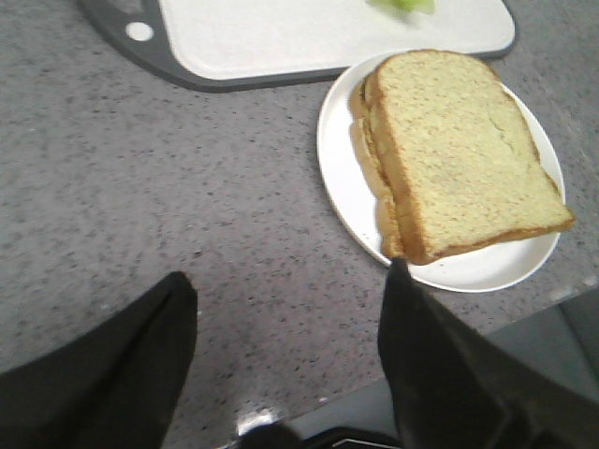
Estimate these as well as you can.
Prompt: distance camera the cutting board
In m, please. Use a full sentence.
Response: The photo places the cutting board at a depth of 0.320 m.

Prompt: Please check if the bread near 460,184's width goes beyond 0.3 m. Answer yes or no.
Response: no

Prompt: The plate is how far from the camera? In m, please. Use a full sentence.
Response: The plate has a depth from the camera of 0.303 m.

